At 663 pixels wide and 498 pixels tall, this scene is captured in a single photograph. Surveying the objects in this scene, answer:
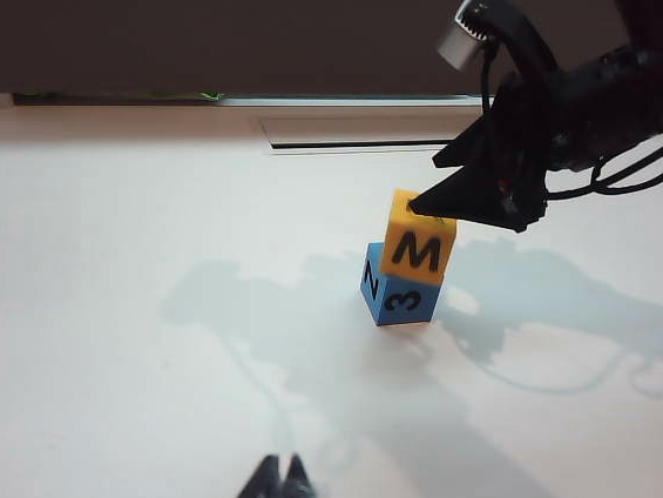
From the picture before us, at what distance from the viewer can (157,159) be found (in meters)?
0.621

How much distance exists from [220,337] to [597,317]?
33.8 cm

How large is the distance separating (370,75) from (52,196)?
46.8 centimetres

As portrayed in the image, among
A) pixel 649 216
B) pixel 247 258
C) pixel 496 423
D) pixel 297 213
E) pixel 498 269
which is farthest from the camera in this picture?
pixel 649 216

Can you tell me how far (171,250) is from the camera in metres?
0.490

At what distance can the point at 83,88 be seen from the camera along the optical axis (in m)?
0.690

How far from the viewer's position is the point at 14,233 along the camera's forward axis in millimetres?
481

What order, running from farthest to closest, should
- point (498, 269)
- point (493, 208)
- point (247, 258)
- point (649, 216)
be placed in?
point (649, 216)
point (498, 269)
point (247, 258)
point (493, 208)

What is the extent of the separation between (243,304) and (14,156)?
0.340m

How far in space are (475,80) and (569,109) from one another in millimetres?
568

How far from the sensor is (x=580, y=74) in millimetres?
325

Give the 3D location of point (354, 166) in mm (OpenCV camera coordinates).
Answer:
(29, -103, 668)

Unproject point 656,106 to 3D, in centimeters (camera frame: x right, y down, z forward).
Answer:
(18.2, -8.0, 30.0)

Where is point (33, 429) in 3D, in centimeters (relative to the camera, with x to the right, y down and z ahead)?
(-18.5, 11.2, 33.1)

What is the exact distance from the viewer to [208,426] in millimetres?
346

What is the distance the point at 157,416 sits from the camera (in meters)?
0.348

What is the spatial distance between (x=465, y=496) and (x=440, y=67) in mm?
655

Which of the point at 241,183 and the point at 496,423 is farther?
the point at 241,183

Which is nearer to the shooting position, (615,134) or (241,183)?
(615,134)

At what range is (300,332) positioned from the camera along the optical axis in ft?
1.395

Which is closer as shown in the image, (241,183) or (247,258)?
(247,258)

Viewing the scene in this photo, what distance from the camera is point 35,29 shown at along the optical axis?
24.94 inches

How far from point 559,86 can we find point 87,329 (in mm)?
366
